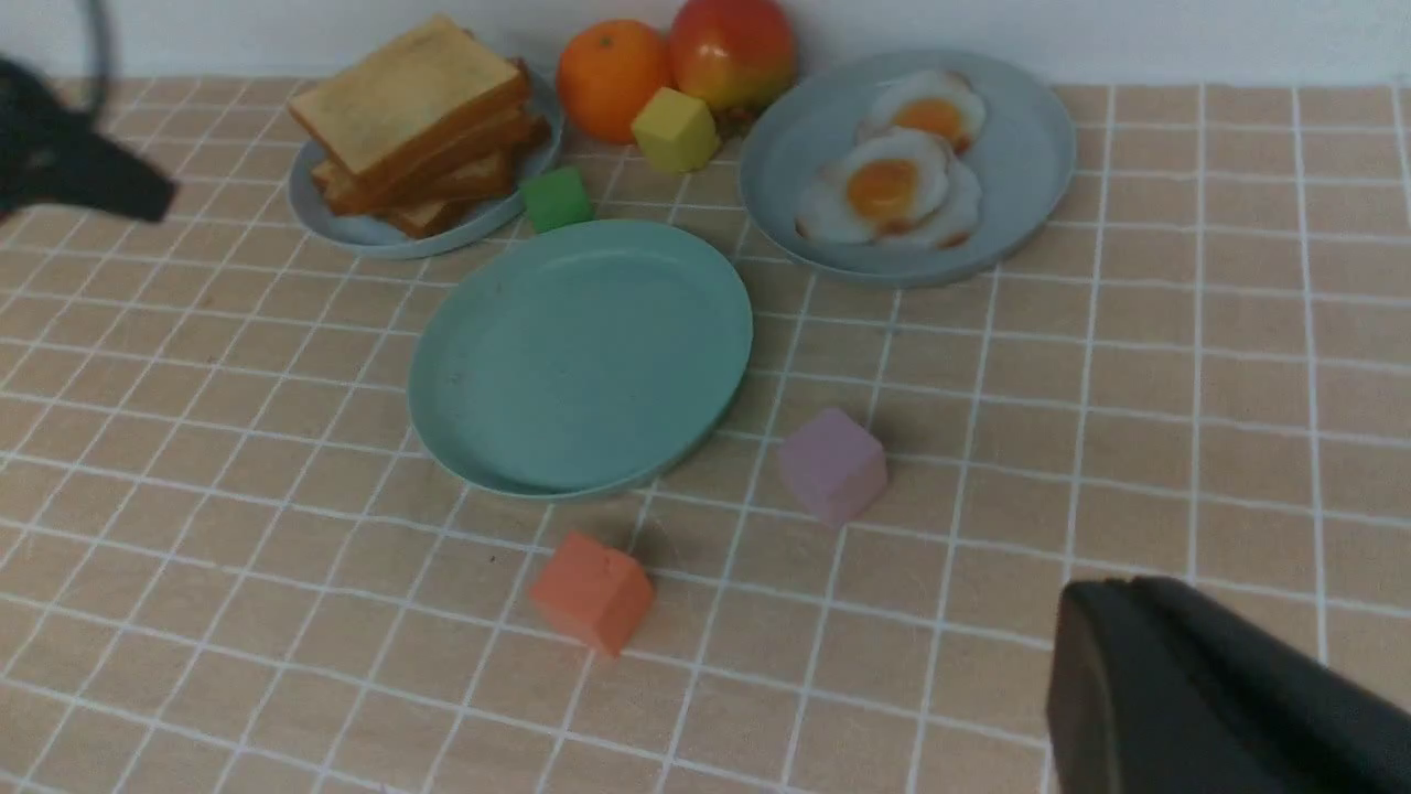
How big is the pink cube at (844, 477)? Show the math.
Physical size: about 4.6 cm
Opposite edges: (801, 429), (868, 504)
Size in the image = sqrt((868 - 801)^2 + (504 - 429)^2) = 101 px
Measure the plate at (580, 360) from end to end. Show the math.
Physical size: about 18.4 cm
Opposite edges: (408, 386), (752, 334)
Size in the image = sqrt((752 - 408)^2 + (386 - 334)^2) = 348 px
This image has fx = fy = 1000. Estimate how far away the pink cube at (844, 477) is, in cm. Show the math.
Depth = focal length * physical size / size in the image = 1000 * 4.6 / 101 = 45.5 cm
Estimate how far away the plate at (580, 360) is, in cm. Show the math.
Depth = focal length * physical size / size in the image = 1000 * 18.4 / 348 = 52.9 cm
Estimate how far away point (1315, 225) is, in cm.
50.3
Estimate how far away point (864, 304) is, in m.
0.53
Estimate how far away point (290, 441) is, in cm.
54.9
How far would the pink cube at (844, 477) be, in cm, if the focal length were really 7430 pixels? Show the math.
Depth = focal length * physical size / size in the image = 7430 * 4.6 / 101 = 338.4 cm
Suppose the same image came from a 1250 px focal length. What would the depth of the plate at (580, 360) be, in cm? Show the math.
Depth = focal length * physical size / size in the image = 1250 * 18.4 / 348 = 66.1 cm
